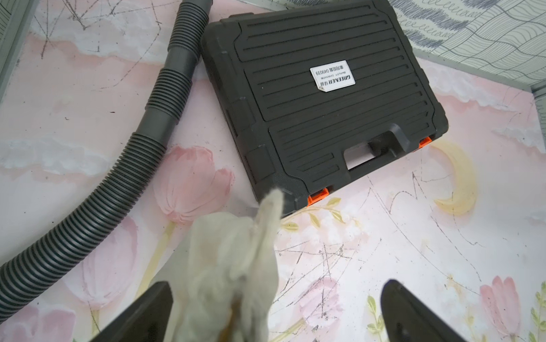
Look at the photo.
Along the camera's viewing axis, pixel (347, 180) is 328 millimeters out.
Seen from the camera, pixel (522, 192) lies at a depth of 530 millimeters.
Pixel (248, 135) and pixel (102, 275) are 245 millimeters apart.
The camera depth at pixel (248, 135) is 298 millimeters.
In camera coordinates, pixel (102, 275) has a depth of 292 millimeters.
Taking depth into account, pixel (331, 237) and pixel (543, 74) are 774 millimeters apart.
From where the picture was taken, pixel (543, 74) is about 612 millimeters away.
Of pixel (420, 61) and pixel (331, 237), the more remote from the camera is pixel (420, 61).
